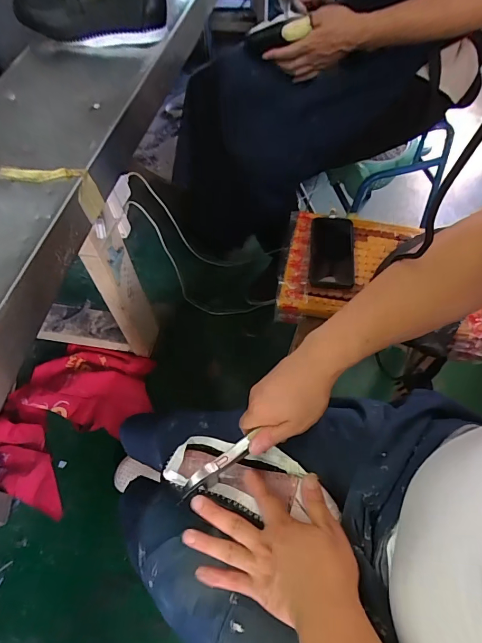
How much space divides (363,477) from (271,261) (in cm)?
77.8

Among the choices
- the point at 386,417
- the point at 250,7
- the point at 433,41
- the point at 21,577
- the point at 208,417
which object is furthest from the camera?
the point at 250,7

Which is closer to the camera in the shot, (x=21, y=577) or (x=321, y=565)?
(x=321, y=565)

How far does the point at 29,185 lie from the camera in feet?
1.590

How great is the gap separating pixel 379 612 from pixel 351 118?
0.792 meters

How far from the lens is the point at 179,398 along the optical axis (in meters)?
1.140

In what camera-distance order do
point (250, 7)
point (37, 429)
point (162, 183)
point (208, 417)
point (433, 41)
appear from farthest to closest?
point (250, 7), point (162, 183), point (37, 429), point (433, 41), point (208, 417)

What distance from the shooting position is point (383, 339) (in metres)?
0.371

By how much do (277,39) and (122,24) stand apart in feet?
0.885

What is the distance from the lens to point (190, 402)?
1146 millimetres

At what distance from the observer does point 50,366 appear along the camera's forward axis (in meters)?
1.033

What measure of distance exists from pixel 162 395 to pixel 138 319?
287 mm

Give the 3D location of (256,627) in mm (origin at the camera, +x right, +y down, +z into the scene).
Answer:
(15, 297, 332)

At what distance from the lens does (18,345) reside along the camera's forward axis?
39.6 centimetres

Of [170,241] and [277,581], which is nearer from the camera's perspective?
[277,581]

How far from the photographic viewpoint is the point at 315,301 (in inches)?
26.13

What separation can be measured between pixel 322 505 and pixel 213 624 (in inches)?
6.48

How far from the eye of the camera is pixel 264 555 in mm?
338

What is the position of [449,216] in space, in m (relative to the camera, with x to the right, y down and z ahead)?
(0.807, -0.389, 1.504)

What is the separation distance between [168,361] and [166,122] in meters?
0.926

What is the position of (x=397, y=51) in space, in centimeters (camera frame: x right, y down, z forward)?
(26.6, -44.8, 69.3)

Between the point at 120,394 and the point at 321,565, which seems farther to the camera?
the point at 120,394

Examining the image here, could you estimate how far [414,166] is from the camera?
0.932m
